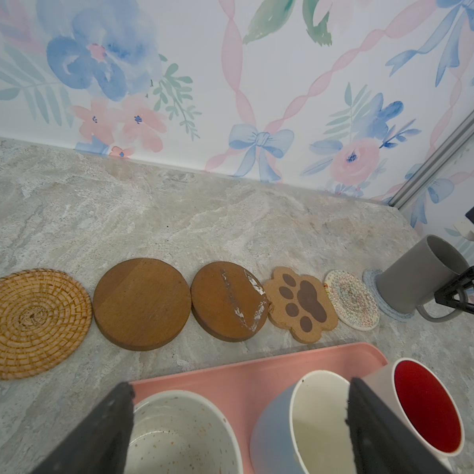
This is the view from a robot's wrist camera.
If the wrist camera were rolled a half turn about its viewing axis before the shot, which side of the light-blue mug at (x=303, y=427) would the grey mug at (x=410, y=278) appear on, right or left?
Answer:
Left.
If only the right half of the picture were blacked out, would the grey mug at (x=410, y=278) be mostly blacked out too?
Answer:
Yes.
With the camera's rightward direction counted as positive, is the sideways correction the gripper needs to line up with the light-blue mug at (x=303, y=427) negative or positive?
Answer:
Positive.
